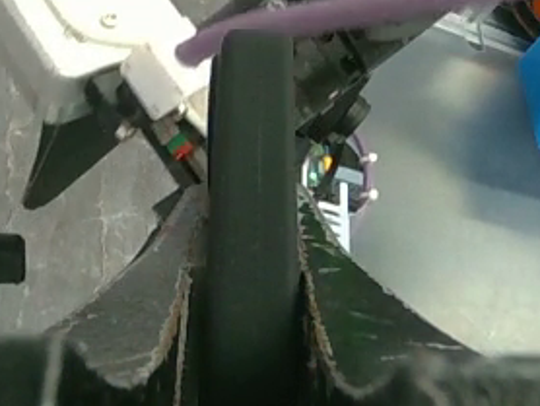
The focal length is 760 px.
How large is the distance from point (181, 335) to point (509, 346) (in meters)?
0.63

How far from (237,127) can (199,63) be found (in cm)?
8.3

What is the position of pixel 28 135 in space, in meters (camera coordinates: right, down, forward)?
(-0.185, -0.052, 0.578)

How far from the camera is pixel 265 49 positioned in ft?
0.39

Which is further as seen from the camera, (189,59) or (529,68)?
(529,68)

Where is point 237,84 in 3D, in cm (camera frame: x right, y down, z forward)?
(-0.5, -1.8, 11.5)

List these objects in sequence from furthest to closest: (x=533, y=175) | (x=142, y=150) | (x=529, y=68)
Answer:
(x=529, y=68), (x=533, y=175), (x=142, y=150)

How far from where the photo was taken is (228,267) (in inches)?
3.85

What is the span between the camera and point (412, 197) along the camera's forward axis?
0.71m

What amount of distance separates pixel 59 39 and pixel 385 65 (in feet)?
2.06

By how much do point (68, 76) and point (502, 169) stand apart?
0.65 metres

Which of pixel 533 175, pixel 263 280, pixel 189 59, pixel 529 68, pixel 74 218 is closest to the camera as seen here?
pixel 263 280

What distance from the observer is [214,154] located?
11.0cm

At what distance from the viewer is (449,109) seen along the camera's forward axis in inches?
31.46

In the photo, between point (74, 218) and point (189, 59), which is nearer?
point (189, 59)

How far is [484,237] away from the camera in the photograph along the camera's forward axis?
722mm

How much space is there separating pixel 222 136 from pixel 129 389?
7.2 centimetres

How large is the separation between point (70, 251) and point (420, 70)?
1.448ft

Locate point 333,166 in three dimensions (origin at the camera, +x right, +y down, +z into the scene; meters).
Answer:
(0.056, -0.034, 0.679)

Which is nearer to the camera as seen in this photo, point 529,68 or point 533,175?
point 533,175

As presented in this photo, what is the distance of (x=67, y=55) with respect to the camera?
0.657 feet

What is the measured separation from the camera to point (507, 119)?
83.2cm

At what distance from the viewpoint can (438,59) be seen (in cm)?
83.7
